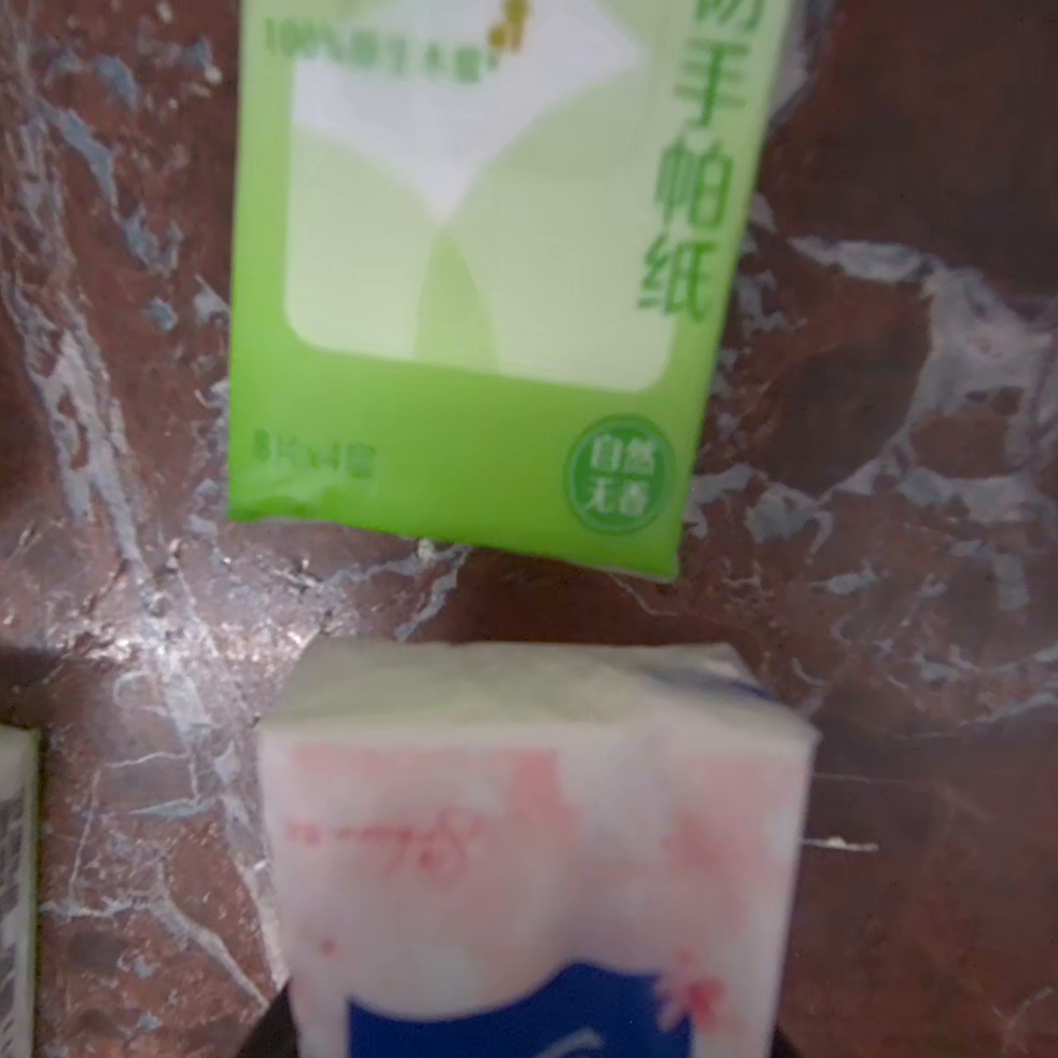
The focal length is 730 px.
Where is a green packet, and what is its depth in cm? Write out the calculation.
Pixel: (507, 93)
Endpoints: (236, 228), (740, 244)
Span in pixels = √((740 − 236)² + (244 − 228)²) = 504 px
Real span ≈ 5.1 cm
Distance = focal length × real span / span in pixels = 730 × 5.1 / 504 = 7.4 cm
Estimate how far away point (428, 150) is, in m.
0.070
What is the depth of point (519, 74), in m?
0.069
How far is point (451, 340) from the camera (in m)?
0.075
